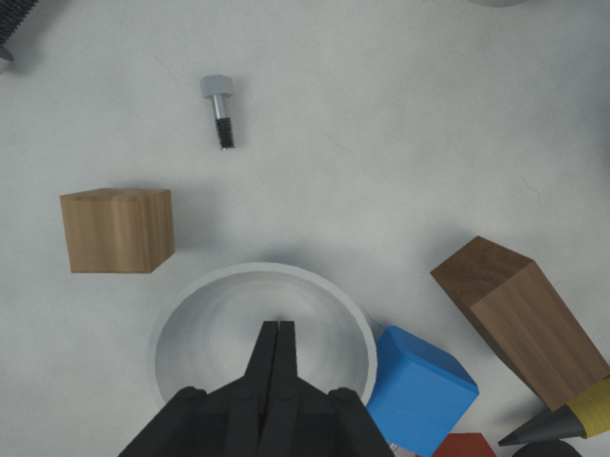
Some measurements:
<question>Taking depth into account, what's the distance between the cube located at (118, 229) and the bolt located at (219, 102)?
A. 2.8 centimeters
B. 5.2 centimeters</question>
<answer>B</answer>
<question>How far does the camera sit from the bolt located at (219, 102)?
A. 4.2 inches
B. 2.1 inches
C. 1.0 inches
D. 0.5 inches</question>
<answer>A</answer>
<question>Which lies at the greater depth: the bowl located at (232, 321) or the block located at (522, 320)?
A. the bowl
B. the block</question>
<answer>A</answer>
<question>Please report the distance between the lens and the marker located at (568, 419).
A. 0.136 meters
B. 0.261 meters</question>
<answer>A</answer>
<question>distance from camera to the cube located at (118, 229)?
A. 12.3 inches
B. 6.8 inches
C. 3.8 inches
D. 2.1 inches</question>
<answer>C</answer>
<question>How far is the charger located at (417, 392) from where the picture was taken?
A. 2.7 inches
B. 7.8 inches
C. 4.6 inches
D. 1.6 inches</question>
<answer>C</answer>
